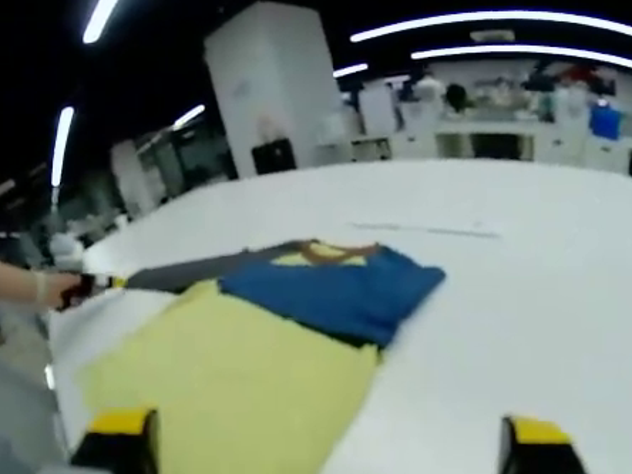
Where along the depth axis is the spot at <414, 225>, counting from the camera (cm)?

50.2 cm

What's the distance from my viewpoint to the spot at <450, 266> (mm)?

357 mm

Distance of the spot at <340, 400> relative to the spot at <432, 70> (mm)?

6924 mm

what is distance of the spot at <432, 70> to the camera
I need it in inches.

213.9 in

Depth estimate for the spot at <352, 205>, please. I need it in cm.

68.7 cm

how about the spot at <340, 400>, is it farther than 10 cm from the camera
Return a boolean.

True

